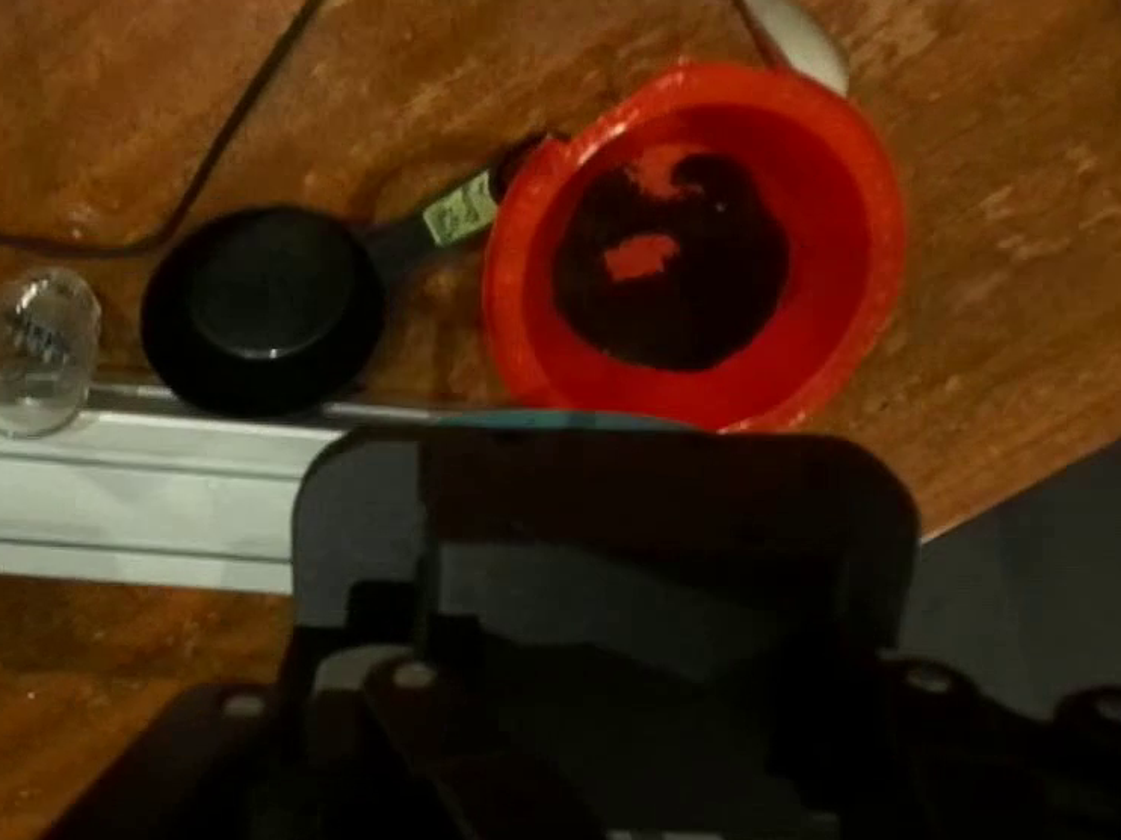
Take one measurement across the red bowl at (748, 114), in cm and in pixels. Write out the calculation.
Real span ≈ 14.6 cm
Opposite edges: (497, 219), (901, 269)
Span in the image = √((901 - 497)² + (269 - 219)²) = 407 px
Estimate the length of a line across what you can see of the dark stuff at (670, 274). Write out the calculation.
Real span ≈ 7.9 cm
Opposite edges: (670, 165), (670, 369)
Span in the image = 369 - 165 = 204 px
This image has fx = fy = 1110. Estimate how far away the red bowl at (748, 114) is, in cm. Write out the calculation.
Distance = focal length · real span / span in the image = 1110 · 14.6 / 407 = 39.8 cm
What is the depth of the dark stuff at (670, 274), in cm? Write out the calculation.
Distance = focal length · real span / span in the image = 1110 · 7.9 / 204 = 43.0 cm
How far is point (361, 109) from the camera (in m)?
0.41
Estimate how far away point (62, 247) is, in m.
0.43
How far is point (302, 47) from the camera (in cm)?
39.4
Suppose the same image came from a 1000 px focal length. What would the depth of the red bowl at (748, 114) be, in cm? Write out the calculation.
Distance = focal length · real span / span in the image = 1000 · 14.6 / 407 = 35.9 cm
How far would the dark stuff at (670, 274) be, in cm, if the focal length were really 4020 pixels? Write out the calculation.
Distance = focal length · real span / span in the image = 4020 · 7.9 / 204 = 155.7 cm
